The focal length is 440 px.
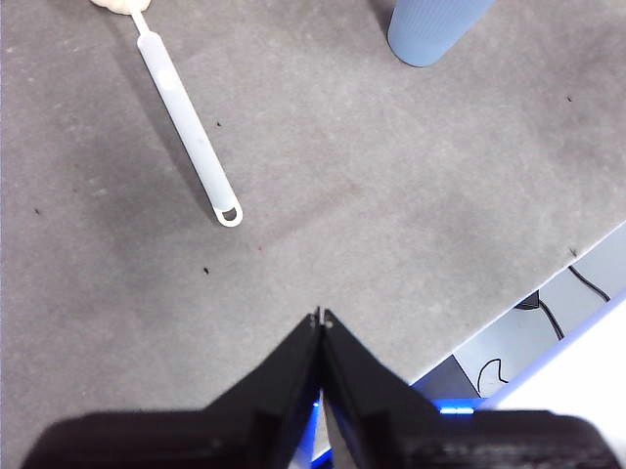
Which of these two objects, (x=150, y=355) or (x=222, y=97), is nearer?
(x=150, y=355)

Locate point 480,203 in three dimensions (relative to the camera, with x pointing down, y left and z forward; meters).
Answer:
(-0.028, -0.141, 0.393)

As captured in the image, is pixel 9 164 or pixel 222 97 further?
pixel 222 97

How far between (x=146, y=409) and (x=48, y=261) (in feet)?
0.402

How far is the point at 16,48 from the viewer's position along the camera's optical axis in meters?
0.348

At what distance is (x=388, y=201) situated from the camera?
1.229ft

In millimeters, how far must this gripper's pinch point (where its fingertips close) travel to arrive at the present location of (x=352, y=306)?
223

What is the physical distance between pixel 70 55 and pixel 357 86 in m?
0.237

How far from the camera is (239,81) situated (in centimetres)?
37.7

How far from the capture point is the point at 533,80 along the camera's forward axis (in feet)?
1.463

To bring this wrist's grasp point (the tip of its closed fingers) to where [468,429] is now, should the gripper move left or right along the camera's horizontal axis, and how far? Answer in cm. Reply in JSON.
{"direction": "right", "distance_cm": 1.7}

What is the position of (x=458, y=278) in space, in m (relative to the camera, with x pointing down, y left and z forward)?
(0.036, -0.114, 0.368)

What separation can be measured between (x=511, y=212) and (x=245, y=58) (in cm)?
27.0

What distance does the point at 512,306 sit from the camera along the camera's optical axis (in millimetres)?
373

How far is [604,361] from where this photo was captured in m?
0.375

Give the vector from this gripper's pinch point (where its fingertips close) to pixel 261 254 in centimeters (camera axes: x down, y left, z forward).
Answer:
(-1.5, 4.6, 21.6)

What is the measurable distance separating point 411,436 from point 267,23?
0.415 metres

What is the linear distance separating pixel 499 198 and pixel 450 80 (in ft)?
0.405

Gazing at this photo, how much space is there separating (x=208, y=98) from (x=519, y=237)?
0.958ft

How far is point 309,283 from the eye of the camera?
34.1cm

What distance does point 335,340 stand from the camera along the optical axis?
0.355ft

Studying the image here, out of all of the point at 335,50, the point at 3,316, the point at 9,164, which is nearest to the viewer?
the point at 3,316

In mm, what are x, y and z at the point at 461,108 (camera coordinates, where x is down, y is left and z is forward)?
(-119, -132, 418)

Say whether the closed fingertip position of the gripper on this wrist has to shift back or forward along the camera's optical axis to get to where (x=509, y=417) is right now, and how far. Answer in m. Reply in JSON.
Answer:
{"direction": "back", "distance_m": 0.067}

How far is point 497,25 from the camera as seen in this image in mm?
458

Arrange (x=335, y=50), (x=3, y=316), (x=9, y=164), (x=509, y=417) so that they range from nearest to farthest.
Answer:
(x=509, y=417) < (x=3, y=316) < (x=9, y=164) < (x=335, y=50)

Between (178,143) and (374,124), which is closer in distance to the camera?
(178,143)
